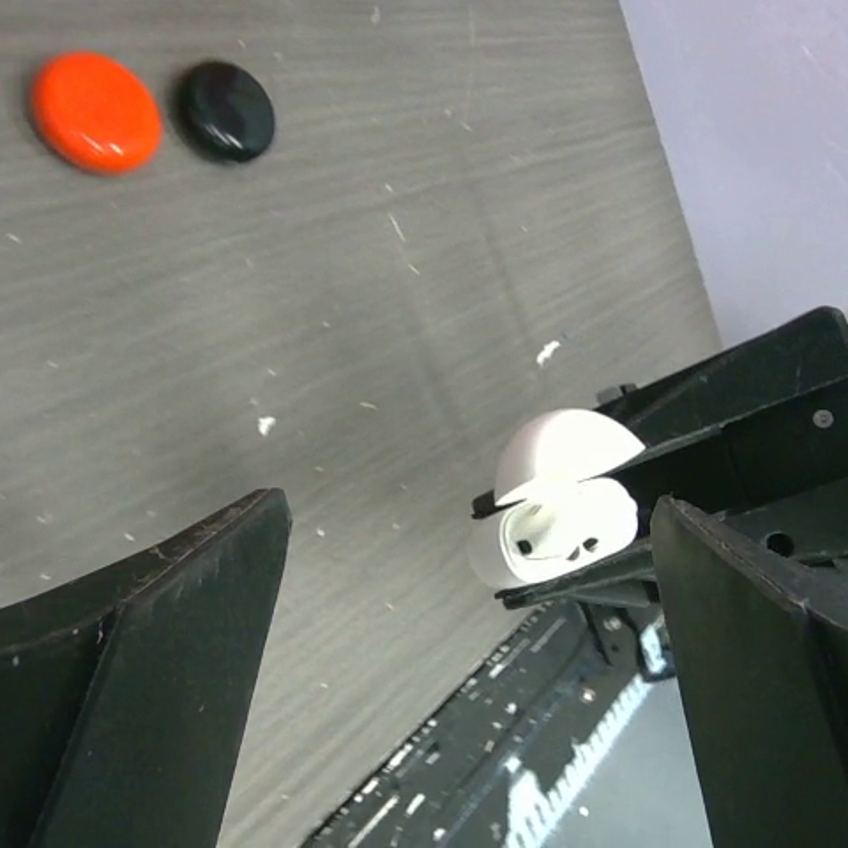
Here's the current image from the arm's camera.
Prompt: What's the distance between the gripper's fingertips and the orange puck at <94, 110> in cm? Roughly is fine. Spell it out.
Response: twenty-six centimetres

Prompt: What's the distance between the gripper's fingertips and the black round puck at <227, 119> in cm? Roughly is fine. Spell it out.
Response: twenty-seven centimetres

